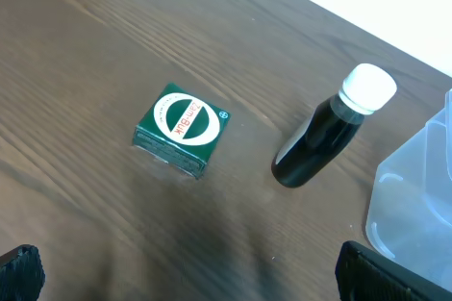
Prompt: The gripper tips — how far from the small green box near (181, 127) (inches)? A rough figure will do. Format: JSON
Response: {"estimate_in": 6}

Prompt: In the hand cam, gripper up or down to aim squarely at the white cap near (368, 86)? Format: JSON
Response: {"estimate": "up"}

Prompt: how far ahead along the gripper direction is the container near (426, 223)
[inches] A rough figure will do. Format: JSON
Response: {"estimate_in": 4}

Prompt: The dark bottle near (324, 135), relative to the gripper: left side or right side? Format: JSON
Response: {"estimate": "right"}

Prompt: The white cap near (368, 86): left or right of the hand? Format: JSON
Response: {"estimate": "right"}

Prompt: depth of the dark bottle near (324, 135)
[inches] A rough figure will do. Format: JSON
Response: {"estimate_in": 9}

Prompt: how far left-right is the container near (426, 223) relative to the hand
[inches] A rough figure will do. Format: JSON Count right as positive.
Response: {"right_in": 7}

